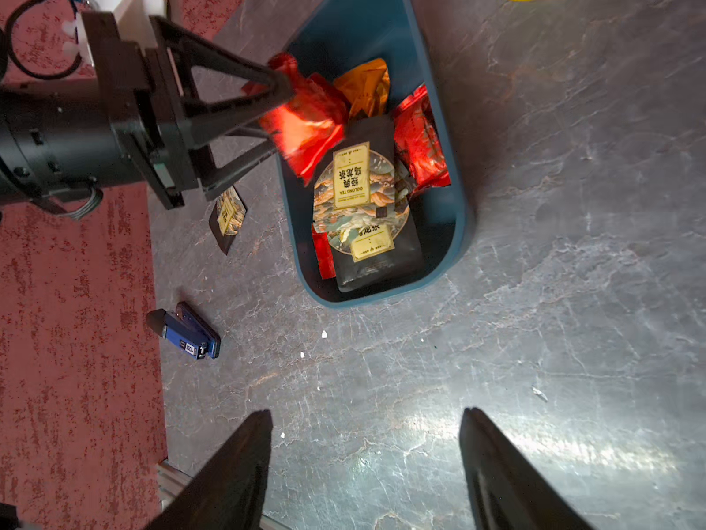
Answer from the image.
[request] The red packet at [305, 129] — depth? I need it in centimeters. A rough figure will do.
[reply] approx. 21 centimeters
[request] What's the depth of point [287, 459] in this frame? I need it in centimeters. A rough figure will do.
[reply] approx. 40 centimeters
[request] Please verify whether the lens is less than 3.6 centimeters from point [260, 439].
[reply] no
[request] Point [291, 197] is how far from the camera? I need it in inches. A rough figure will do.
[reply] approx. 11 inches
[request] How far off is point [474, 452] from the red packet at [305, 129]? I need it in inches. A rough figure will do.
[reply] approx. 8 inches
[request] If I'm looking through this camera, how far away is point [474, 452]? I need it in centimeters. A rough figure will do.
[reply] approx. 8 centimeters
